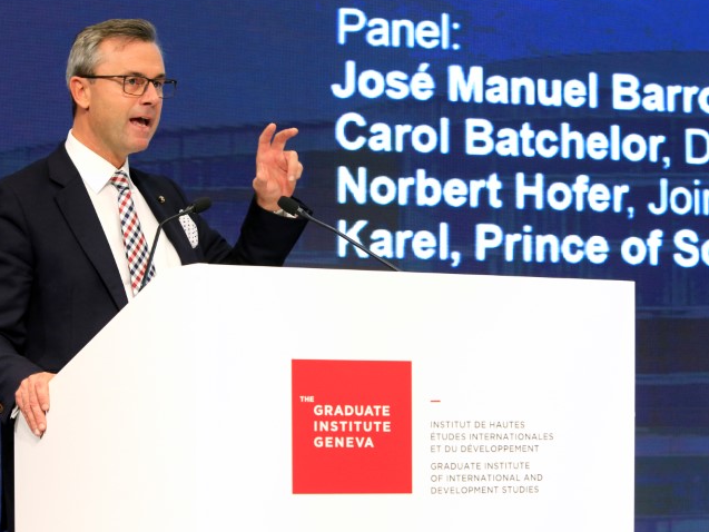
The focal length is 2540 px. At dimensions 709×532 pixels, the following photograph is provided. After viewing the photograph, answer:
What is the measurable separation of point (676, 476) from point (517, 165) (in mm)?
1179

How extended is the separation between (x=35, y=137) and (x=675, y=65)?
94.5 inches

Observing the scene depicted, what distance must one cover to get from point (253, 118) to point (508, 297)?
14.3 feet

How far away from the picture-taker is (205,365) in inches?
125

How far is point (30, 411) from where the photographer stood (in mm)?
3921

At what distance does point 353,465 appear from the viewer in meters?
3.38

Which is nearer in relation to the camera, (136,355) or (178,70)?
(136,355)

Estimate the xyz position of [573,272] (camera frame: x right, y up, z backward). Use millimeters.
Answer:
(724, -20, -8379)

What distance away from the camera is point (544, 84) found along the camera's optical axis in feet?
27.7

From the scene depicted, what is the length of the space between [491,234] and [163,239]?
3337mm

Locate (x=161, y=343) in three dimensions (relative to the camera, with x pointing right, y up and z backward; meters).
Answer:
(-0.25, -0.10, -3.29)

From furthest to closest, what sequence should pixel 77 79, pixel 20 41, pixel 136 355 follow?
pixel 20 41
pixel 77 79
pixel 136 355

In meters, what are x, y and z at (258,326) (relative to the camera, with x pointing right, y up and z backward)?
(-0.12, -0.08, -3.29)

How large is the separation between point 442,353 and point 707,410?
5213mm

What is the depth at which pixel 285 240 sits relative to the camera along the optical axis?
4.99 metres

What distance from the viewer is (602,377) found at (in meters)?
3.75

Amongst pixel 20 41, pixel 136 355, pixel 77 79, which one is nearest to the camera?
pixel 136 355

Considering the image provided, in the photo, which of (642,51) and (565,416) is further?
(642,51)

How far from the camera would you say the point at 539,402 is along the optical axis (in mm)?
3626

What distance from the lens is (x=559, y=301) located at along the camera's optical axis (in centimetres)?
369

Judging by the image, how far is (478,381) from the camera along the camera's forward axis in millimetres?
3550

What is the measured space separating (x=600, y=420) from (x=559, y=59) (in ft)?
16.1
